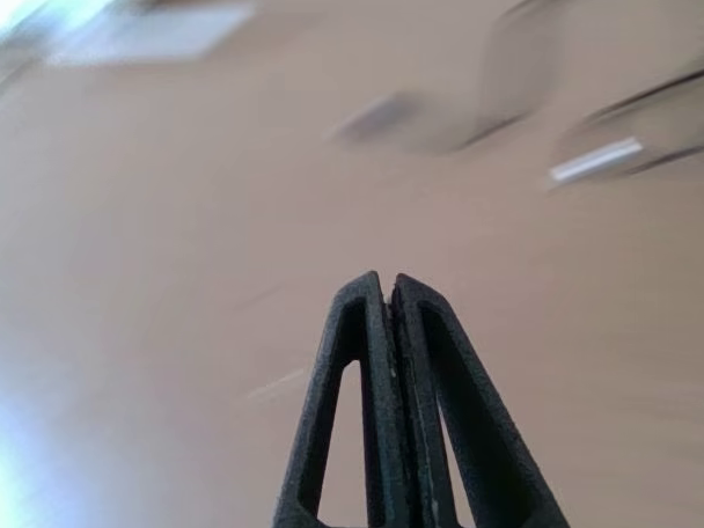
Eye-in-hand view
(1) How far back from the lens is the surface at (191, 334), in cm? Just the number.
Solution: 45.3
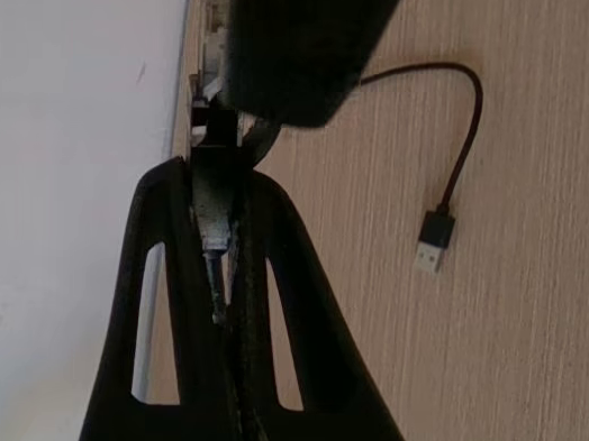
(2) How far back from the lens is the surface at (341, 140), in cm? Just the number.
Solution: 41.7
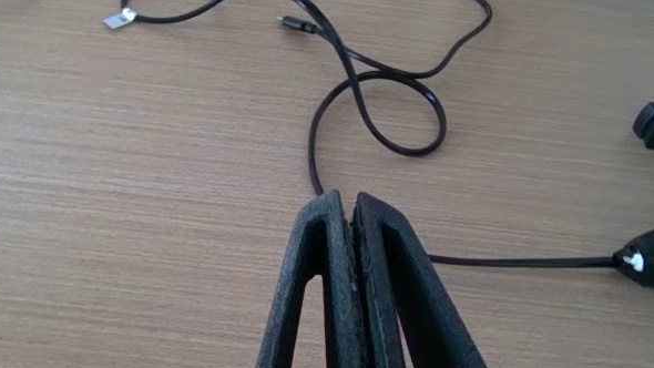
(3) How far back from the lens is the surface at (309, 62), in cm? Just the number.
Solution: 40.8
